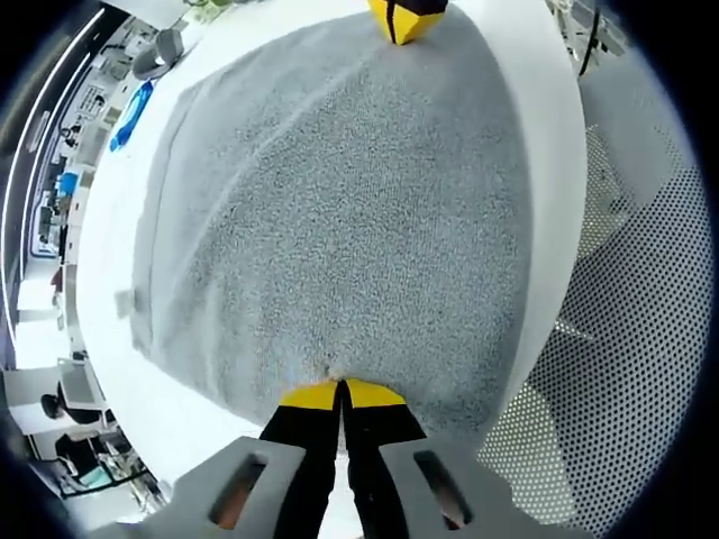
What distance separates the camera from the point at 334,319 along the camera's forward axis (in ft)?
0.404

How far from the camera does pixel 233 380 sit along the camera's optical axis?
0.144 meters

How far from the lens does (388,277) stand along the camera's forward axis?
0.380ft

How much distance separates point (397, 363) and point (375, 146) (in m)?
0.117

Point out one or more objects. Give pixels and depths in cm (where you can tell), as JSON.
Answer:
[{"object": "grey terry towel", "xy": [337, 202], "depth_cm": 12.4}, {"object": "white table", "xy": [106, 236]}, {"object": "perforated grey floor", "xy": [629, 336]}]

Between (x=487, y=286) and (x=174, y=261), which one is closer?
(x=487, y=286)

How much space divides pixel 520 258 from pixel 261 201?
0.153 m

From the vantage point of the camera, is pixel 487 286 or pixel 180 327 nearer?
pixel 487 286

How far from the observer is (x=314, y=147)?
129 mm

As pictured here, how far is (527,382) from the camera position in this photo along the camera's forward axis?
0.092 metres

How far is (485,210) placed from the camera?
4.02 inches

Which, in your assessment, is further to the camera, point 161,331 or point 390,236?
point 161,331

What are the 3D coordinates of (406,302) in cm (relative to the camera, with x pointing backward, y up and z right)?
(-11.3, -1.4, 2.7)

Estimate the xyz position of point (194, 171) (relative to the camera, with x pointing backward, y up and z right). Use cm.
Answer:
(-16.5, 9.2, -14.0)

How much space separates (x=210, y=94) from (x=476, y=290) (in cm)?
31.0

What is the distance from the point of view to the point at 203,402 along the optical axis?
0.158m

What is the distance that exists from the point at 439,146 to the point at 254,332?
15.4cm

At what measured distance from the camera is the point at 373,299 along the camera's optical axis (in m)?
0.118
